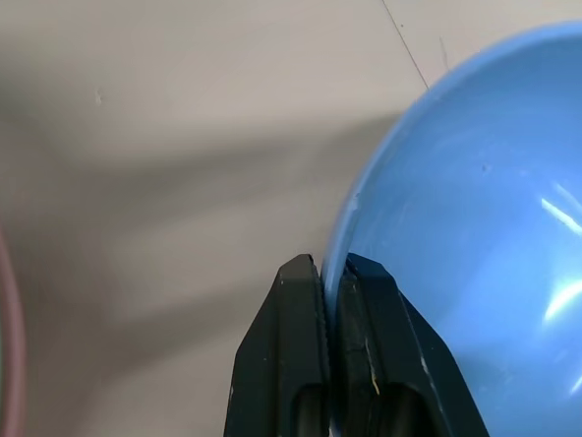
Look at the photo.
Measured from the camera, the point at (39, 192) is 10.9 centimetres away.
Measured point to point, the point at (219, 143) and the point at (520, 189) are 10.2 centimetres apart.
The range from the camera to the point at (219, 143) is 13.7 centimetres.
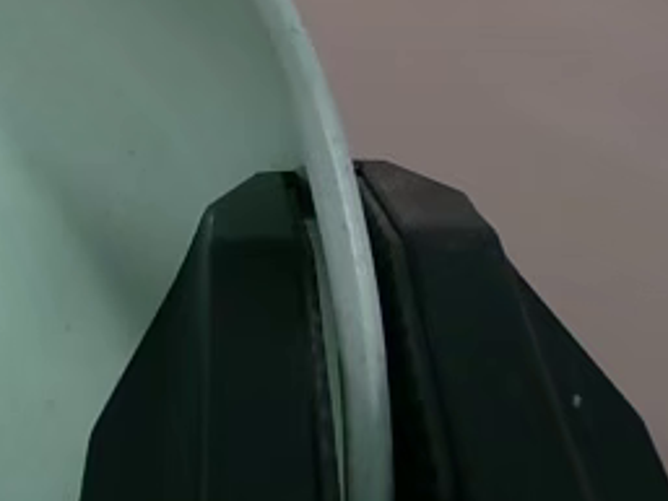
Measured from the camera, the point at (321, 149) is 7.5 centimetres away.
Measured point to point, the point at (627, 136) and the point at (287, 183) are 7.9 centimetres apart.
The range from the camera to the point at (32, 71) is 11.9 centimetres.
